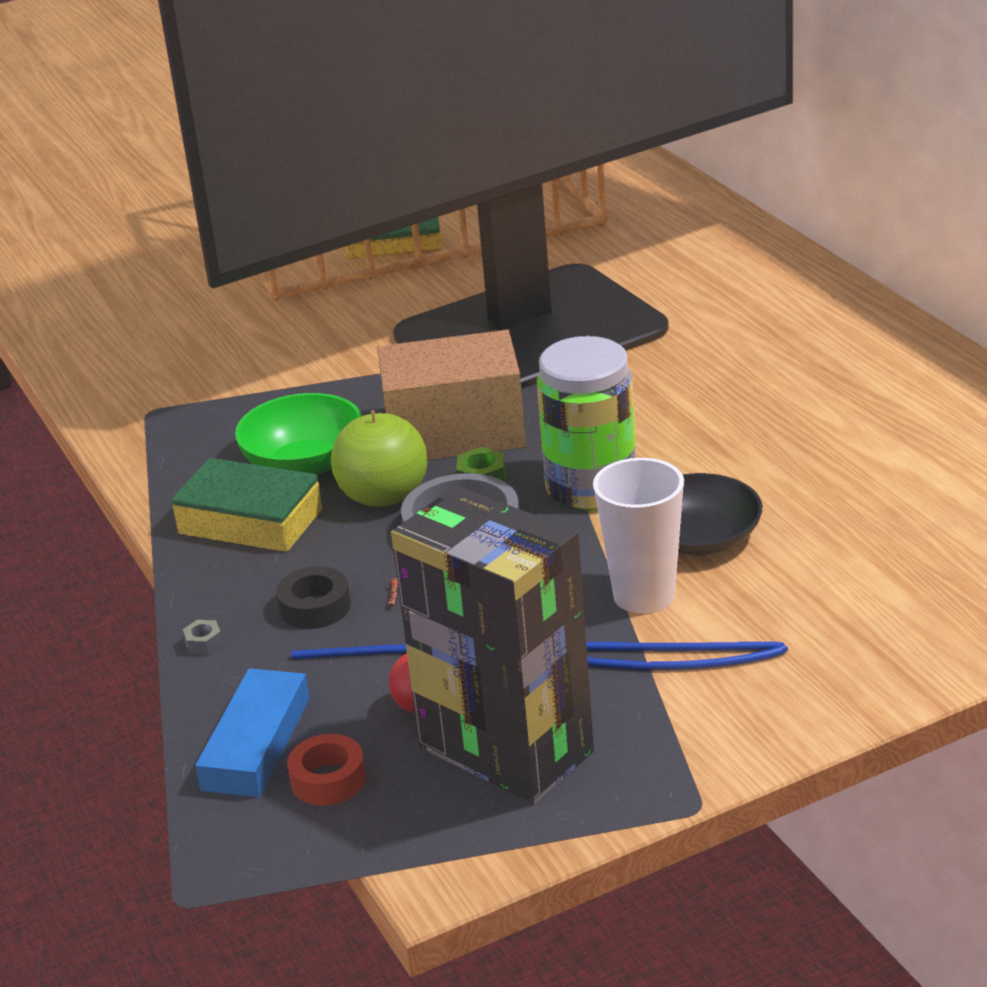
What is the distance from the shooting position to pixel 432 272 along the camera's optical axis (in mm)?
2004

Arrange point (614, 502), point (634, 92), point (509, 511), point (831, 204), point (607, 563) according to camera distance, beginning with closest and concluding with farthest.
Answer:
point (509, 511)
point (614, 502)
point (607, 563)
point (634, 92)
point (831, 204)

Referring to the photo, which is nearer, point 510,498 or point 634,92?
point 510,498

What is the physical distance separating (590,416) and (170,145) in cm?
94.6

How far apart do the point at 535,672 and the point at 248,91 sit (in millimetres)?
593

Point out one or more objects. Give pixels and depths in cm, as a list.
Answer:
- sponge (247, 504): 161.0 cm
- box (495, 641): 127.9 cm

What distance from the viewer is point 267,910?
2474 millimetres

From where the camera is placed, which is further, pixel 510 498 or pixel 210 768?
pixel 510 498

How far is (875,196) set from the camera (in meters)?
1.872

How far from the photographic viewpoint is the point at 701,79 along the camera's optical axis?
1.845 m

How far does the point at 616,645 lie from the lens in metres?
1.466

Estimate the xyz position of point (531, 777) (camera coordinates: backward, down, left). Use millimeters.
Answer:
(-1325, 186, -25)

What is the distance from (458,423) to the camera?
66.67 inches

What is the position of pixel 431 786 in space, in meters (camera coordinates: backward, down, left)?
(-1.362, 0.197, 0.042)

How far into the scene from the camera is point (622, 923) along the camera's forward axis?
7.897 feet

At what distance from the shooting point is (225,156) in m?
1.637

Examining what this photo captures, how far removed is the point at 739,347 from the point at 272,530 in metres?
0.486

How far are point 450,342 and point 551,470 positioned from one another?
0.175m
